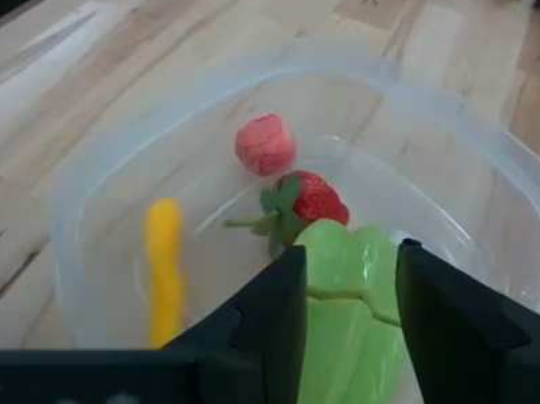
### For this frame, decide whether the end effector is aligned with the tupperware at pixel 522,229 to within 4.8 centimetres. Yes or no?
No.

### Figure out the distance from the fingertips to the strawberry at pixel 306,199. (Unit: centimeters) Just the number.
6.9

### Which direction and how far sideways to align the fingertips with the pink berry at pixel 265,143? (Unit: centimeters) Just the number. Positive means left.
+3.0

